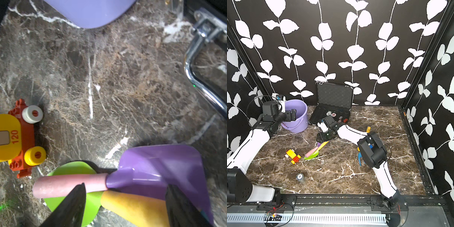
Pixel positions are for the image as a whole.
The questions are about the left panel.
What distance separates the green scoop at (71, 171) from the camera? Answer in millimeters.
about 179 mm
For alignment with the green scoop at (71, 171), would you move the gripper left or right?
left
